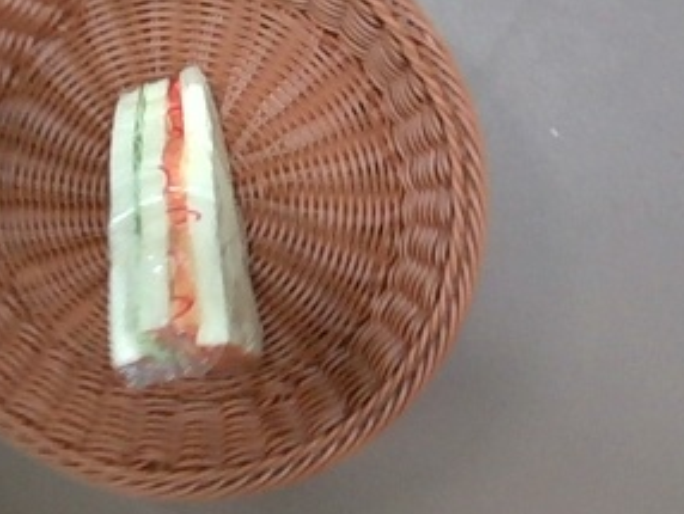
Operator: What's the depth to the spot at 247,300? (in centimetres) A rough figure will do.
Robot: ~44 centimetres
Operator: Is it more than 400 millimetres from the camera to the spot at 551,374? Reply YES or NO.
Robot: YES
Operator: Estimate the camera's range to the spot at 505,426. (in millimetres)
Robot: ~512 millimetres
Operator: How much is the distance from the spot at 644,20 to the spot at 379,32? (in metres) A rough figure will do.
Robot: ~0.14 metres
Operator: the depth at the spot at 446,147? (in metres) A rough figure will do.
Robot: ~0.44 metres
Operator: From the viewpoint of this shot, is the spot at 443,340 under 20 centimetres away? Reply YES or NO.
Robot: NO
